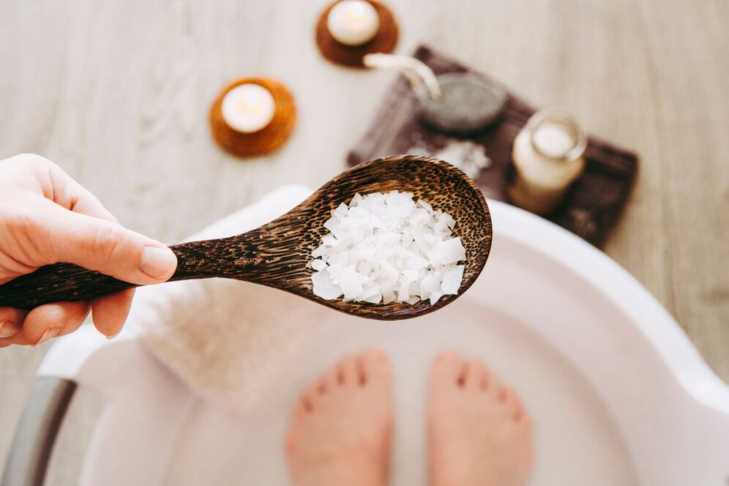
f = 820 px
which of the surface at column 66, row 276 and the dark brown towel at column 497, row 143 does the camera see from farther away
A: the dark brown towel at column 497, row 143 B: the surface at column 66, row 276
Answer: A
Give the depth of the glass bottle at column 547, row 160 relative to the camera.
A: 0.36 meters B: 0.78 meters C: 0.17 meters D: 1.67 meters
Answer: B
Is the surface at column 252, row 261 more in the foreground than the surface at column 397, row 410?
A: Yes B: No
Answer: A
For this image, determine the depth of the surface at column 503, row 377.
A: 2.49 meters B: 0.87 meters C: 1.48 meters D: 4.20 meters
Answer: B
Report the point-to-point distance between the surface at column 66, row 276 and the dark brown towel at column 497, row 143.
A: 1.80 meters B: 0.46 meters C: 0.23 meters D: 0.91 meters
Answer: B
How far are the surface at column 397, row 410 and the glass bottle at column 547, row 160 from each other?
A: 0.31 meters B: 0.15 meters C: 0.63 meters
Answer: A
